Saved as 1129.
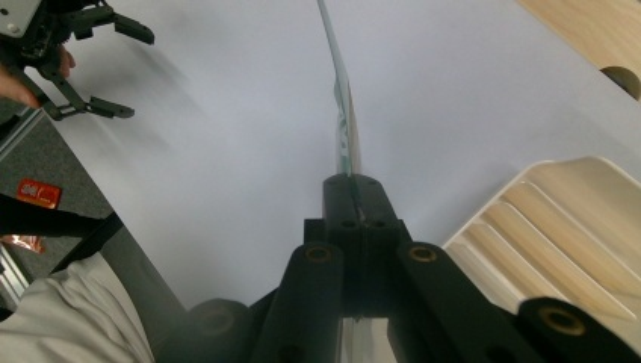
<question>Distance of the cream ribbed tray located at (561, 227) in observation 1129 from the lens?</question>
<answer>It's 28.3 centimeters away.</answer>
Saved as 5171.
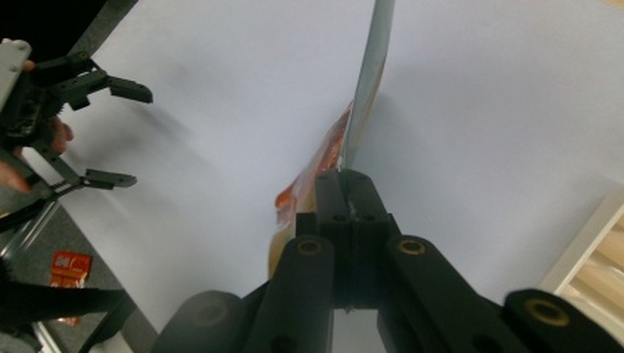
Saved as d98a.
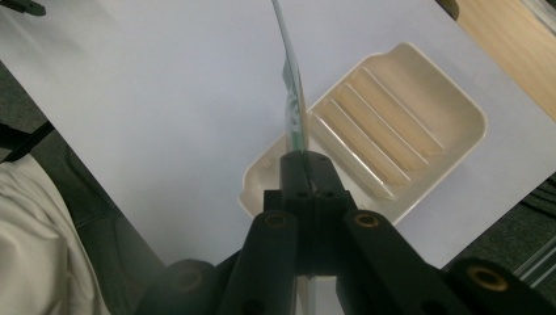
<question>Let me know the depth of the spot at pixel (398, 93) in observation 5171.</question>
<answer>About 30.5 centimeters from the camera.</answer>
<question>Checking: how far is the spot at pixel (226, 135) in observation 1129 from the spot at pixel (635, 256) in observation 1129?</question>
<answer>I'd say 41.7 centimeters.</answer>
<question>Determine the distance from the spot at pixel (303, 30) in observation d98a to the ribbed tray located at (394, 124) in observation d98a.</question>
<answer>Approximately 17.2 centimeters.</answer>
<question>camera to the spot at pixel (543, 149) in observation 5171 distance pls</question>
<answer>It's 26.4 centimeters away.</answer>
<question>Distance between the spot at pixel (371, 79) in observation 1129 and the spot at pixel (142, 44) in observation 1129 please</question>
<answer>Estimated: 29.7 centimeters.</answer>
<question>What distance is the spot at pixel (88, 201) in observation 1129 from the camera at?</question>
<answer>Estimated at 118.8 centimeters.</answer>
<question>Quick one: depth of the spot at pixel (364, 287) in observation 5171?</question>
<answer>That's 8.5 centimeters.</answer>
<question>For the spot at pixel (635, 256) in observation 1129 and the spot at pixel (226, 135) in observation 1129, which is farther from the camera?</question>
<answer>That's the spot at pixel (226, 135) in observation 1129.</answer>
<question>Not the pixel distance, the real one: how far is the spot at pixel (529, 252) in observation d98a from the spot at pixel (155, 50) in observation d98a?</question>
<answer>131.1 centimeters</answer>
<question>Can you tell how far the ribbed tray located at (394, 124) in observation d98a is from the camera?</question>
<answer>Around 32.9 centimeters.</answer>
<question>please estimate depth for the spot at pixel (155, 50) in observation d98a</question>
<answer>39.3 centimeters or so.</answer>
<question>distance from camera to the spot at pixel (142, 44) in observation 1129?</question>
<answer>It's roughly 42.0 centimeters from the lens.</answer>
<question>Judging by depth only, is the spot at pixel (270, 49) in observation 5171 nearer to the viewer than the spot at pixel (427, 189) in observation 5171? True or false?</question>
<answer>False</answer>
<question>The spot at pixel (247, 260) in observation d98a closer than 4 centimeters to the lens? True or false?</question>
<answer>False</answer>
